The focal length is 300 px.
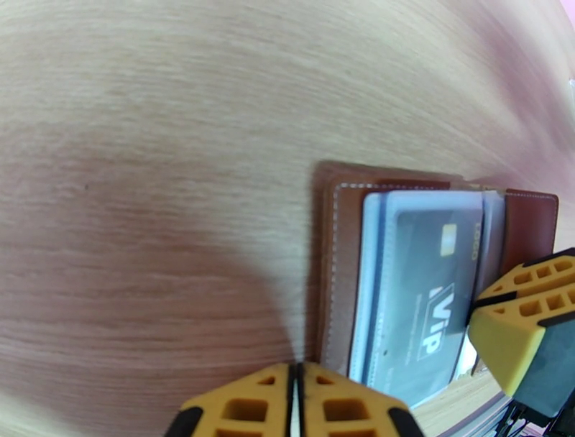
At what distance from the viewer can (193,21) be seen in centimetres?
6.4

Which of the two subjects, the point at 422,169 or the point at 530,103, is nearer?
the point at 422,169

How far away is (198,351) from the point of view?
0.08 m

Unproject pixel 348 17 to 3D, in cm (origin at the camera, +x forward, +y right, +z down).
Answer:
(8.2, 1.9, -6.9)

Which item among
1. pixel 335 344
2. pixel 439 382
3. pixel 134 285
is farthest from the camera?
pixel 439 382

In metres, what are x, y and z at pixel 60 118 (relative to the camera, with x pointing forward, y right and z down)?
(0.055, -0.059, -0.027)

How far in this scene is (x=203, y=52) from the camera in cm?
6.7

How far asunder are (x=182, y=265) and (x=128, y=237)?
0.053 ft

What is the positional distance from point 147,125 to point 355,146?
0.06 meters

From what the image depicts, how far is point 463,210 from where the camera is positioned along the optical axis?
0.10 metres

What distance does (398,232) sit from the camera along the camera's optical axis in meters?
0.09

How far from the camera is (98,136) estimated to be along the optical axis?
0.06m

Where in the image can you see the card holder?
[338,273]

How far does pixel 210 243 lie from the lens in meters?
0.08

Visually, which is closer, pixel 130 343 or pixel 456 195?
pixel 130 343

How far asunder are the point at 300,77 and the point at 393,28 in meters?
0.05

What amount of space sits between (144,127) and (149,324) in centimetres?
5.2

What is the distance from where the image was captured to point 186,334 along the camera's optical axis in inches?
3.03
